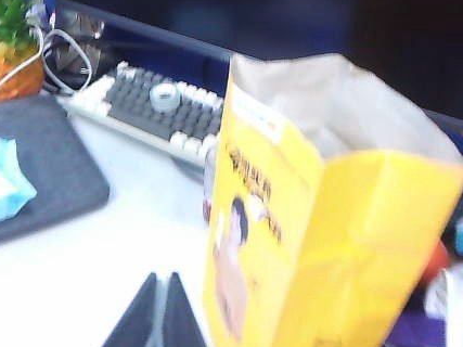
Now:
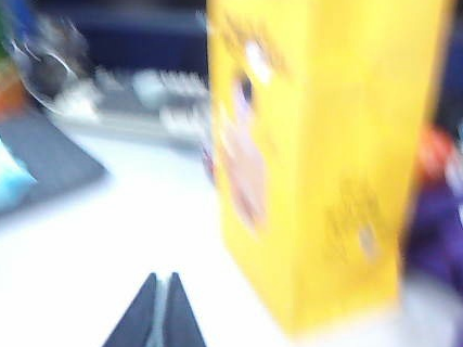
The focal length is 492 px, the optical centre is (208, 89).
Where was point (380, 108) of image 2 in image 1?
[365, 289]
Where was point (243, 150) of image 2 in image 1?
[231, 260]
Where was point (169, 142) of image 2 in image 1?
[177, 160]
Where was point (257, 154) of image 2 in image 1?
[242, 279]
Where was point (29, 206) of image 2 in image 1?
[31, 225]
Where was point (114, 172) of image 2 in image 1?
[116, 193]
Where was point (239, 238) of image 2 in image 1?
[215, 321]
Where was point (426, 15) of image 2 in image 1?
[431, 221]
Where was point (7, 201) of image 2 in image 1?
[10, 218]
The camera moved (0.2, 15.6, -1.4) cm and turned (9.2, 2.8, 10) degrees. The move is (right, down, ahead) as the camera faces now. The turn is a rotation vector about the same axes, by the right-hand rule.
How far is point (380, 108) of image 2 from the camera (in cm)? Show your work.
Match in image 1: (365, 289)
Lens distortion: small
Corrected for the turn = (365, 289) rotated by (-9.2, -2.8, -10) degrees = (391, 352)
Parallax in y = 352 - 108 = 244 px
Pixels from centre = 352 - 89 = 263 px
Depth = (focal length * move down - pixels from centre * move ahead) / parallax = (492 * 15.6 - 263 * (-1.4)) / 244 = (7675.2 - (-368.2)) / 244 = 8043.4 / 244 = 33.0 cm
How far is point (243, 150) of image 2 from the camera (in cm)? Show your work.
Match in image 1: (231, 260)
Lens distortion: small
Corrected for the turn = (231, 260) rotated by (-9.2, -2.8, -10) degrees = (246, 348)
Parallax in y = 348 - 150 = 198 px
Pixels from centre = 348 - 89 = 259 px
Depth = (focal length * move down - pixels from centre * move ahead) / parallax = (492 * 15.6 - 259 * (-1.4)) / 198 = (7675.2 - (-362.6)) / 198 = 8037.8 / 198 = 40.6 cm
